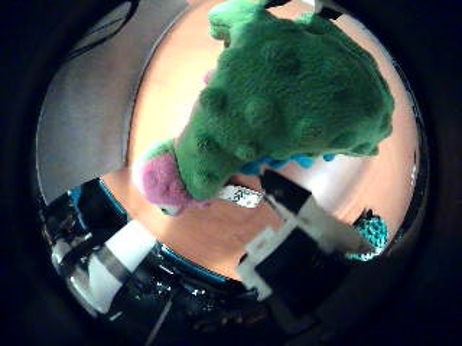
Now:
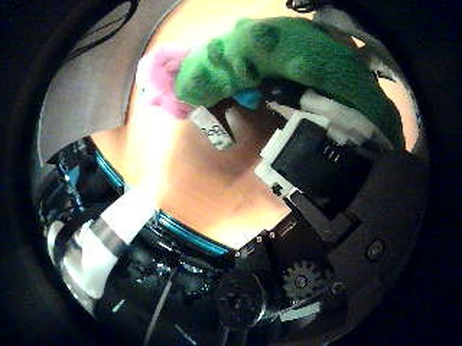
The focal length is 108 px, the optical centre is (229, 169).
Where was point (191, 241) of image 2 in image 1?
[192, 268]
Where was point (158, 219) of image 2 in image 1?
[159, 248]
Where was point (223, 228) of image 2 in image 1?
[222, 264]
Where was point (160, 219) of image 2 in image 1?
[162, 248]
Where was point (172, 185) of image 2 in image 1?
[174, 225]
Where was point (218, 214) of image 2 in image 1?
[218, 252]
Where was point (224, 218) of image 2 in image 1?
[224, 256]
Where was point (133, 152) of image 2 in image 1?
[136, 190]
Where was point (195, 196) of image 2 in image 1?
[196, 237]
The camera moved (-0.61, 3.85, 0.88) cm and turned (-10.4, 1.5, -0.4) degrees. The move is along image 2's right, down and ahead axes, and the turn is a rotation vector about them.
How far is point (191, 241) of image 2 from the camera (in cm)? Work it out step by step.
In image 1: (192, 268)
Lens distortion: too large to triangulate
Depth ≈ 31.0 cm
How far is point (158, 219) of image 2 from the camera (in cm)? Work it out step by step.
In image 1: (159, 248)
Lens distortion: too large to triangulate
Depth ≈ 27.6 cm
